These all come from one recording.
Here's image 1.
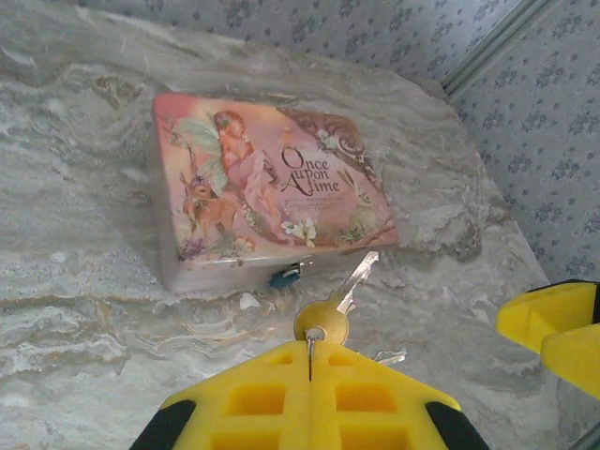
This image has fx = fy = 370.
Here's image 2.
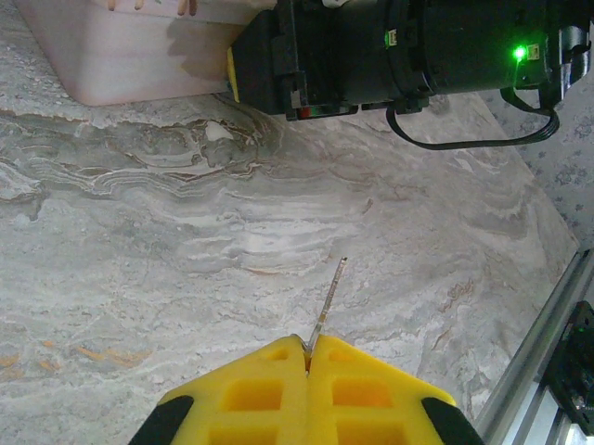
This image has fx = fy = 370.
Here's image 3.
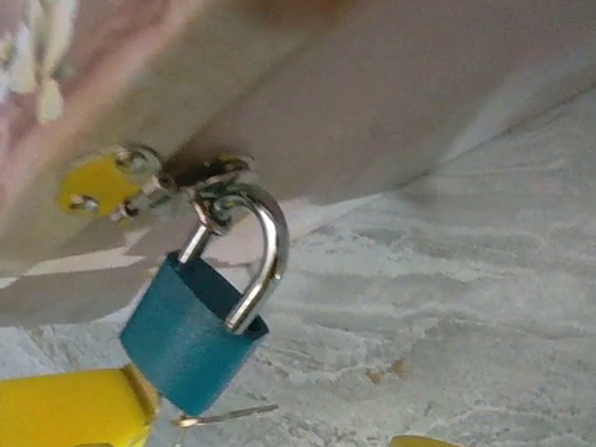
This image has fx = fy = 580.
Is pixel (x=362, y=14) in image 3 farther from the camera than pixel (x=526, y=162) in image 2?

No

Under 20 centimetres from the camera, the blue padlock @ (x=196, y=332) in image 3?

Yes

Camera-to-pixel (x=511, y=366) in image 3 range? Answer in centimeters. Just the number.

12.3

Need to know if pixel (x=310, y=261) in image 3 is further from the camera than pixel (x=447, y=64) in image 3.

Yes

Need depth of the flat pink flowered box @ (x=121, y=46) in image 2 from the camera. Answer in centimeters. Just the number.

19.3

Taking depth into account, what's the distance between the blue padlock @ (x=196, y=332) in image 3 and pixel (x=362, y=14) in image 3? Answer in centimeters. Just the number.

6.1

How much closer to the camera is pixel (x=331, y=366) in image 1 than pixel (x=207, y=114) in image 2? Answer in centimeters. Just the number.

20.1

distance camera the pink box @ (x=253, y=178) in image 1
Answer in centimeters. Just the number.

35.5

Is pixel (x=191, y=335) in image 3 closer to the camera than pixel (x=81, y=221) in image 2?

Yes

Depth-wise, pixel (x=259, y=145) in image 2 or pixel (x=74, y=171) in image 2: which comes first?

pixel (x=74, y=171) in image 2

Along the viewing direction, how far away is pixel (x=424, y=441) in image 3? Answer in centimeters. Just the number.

8.9

